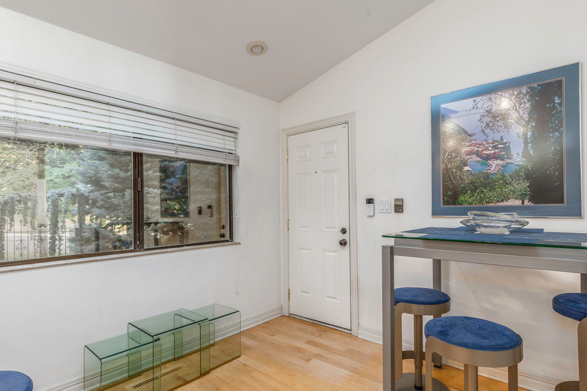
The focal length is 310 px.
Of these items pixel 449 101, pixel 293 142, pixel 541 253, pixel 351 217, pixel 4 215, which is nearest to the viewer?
pixel 541 253

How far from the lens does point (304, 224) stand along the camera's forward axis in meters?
3.48

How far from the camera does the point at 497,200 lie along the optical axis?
2.15 metres

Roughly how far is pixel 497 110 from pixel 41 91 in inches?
123

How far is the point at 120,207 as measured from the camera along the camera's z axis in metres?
2.51

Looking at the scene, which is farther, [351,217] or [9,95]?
[351,217]

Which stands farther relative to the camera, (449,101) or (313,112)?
(313,112)

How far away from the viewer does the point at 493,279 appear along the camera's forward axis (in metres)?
2.17

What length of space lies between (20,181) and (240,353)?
2.02m

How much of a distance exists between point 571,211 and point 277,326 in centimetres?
274

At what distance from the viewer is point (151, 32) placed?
7.99 feet

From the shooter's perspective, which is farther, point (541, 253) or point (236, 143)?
point (236, 143)

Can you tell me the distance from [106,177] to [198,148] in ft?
2.68

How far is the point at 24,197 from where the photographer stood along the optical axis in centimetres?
211

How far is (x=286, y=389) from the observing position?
2135 mm

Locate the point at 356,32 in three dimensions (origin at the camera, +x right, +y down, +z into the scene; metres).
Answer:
(0.57, -1.43, 2.77)

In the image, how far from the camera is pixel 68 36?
7.53ft

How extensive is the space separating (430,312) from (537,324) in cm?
84

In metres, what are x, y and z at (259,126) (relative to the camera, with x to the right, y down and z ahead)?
(-0.37, -0.77, 3.54)

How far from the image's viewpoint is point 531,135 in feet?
6.63

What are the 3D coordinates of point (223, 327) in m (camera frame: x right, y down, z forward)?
(-0.58, 1.11, 2.60)

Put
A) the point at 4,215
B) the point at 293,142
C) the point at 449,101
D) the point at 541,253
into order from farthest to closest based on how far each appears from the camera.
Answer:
1. the point at 293,142
2. the point at 449,101
3. the point at 4,215
4. the point at 541,253

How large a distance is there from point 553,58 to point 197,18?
2.48 metres
